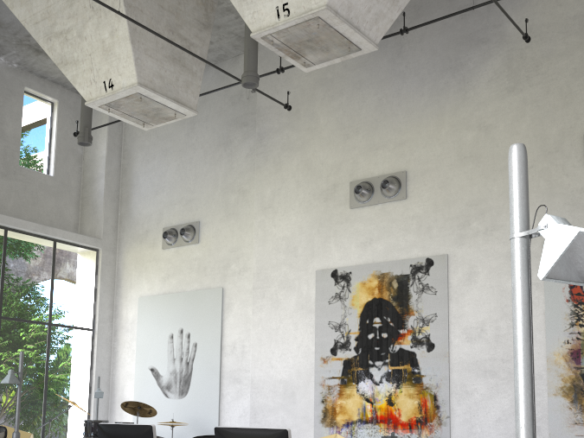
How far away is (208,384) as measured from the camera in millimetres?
14173

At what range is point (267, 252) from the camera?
13496 millimetres

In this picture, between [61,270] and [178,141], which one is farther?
[61,270]

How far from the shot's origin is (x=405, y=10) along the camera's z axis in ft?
42.4

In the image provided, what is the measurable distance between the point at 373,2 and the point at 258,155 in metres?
5.19

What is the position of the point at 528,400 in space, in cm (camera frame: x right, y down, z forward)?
(66, 51, 210)

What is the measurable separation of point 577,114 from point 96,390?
9.87m

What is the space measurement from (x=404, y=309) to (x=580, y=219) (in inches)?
110

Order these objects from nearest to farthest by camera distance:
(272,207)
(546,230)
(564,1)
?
(546,230)
(564,1)
(272,207)

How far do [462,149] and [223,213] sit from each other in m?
5.13

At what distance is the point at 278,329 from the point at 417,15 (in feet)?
18.4

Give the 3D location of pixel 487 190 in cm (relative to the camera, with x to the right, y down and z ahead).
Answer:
(284, -40, 1134)

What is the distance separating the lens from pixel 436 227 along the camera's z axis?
11.7 metres

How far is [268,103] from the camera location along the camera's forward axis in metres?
14.3

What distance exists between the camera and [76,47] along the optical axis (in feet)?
36.6

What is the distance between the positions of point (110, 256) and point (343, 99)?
637 cm

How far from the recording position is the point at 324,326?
12.4 m

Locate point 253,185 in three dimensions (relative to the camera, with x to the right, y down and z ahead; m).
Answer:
(-0.75, -0.63, 14.66)

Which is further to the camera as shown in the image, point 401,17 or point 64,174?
point 64,174

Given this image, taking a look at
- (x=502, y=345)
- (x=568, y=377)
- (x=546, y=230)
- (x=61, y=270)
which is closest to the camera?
(x=546, y=230)

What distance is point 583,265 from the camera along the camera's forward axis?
48.6ft

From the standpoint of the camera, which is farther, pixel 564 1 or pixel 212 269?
pixel 212 269

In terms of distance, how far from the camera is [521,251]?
7.25ft
